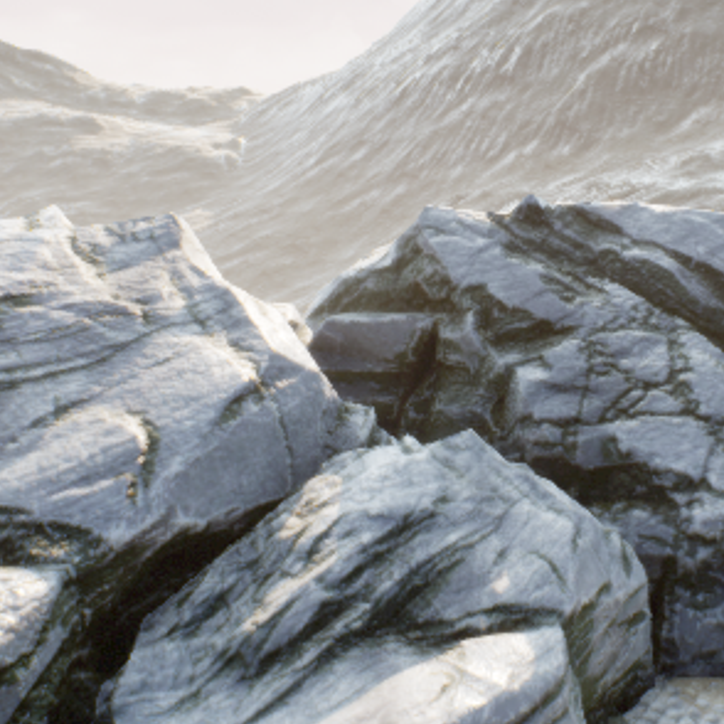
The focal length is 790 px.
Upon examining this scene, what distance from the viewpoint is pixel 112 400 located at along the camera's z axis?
14.4 meters

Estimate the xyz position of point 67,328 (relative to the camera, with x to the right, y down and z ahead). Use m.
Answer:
(-5.17, -0.78, 15.83)

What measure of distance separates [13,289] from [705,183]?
131 feet

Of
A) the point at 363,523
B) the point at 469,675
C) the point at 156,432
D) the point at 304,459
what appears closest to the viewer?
the point at 469,675

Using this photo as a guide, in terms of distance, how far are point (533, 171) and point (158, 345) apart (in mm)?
66312

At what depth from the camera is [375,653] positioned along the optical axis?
436 inches

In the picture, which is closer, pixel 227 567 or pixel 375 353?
pixel 227 567

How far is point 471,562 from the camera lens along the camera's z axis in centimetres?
1192

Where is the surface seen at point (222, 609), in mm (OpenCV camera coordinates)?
(-1757, 3266, 12469)

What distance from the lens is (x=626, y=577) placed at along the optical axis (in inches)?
473

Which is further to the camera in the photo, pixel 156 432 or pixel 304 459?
pixel 304 459

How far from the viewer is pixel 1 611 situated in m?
10.6

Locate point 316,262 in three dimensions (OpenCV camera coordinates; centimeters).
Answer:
(-423, -1037, 8151)

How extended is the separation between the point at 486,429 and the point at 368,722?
26.0 ft

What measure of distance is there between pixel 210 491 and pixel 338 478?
2091 mm

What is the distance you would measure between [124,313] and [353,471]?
5.61 m

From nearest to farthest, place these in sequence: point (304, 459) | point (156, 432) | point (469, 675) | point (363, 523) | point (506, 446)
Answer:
point (469, 675) < point (363, 523) < point (156, 432) < point (304, 459) < point (506, 446)

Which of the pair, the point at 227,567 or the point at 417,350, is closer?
the point at 227,567

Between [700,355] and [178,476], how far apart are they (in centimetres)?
1000

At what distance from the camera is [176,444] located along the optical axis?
1316 centimetres

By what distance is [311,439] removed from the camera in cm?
1481

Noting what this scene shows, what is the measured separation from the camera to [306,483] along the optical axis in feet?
46.8

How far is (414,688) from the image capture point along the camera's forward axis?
10.2 m
